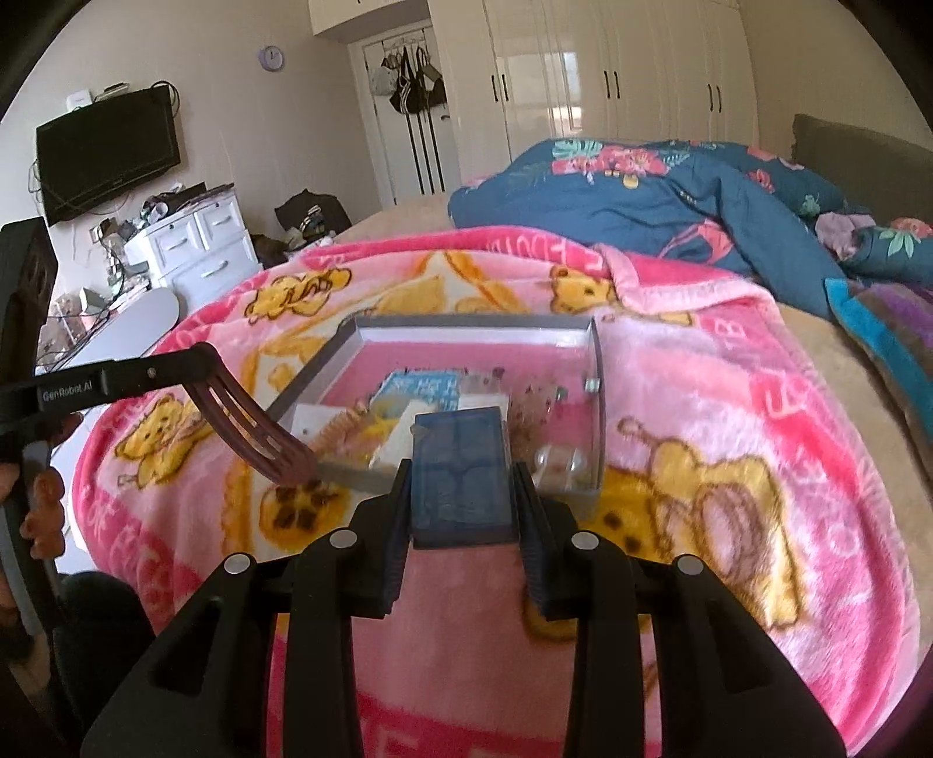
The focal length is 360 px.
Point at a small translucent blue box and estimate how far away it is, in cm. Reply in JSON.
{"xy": [458, 473], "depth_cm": 10.5}
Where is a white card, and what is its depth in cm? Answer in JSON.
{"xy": [311, 425], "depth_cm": 32.8}
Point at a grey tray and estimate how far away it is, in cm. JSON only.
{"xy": [597, 373], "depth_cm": 31.3}
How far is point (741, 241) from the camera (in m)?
0.430
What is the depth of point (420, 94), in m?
2.407
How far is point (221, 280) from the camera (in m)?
1.283
